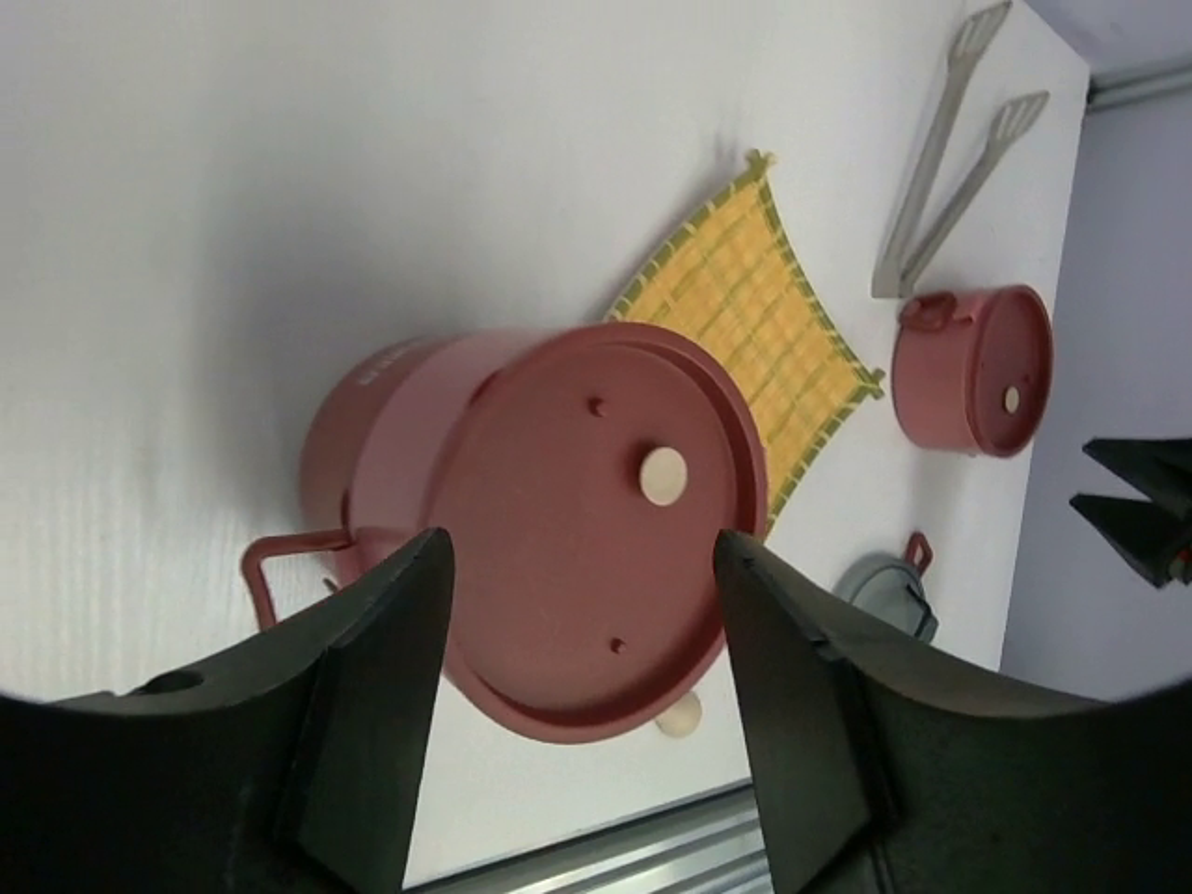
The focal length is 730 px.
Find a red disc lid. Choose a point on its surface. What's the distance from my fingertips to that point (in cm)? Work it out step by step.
Where the fingertips would meet: pixel (589, 548), depth ≈ 14.9 cm
Red disc lid: pixel (598, 466), depth ≈ 24.6 cm
Forward = object depth - fingertip depth = 24.6 - 14.9 = 9.7 cm
Right of the fingertips ≈ 0.2 cm
Down from the fingertips ≈ -1.5 cm
Distance = √(forward² + right² + down²) = √(9.7² + 0.2² + (-1.5)²) = 9.8 cm
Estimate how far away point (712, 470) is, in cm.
27.9
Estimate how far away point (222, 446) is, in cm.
31.9
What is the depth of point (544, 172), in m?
0.398
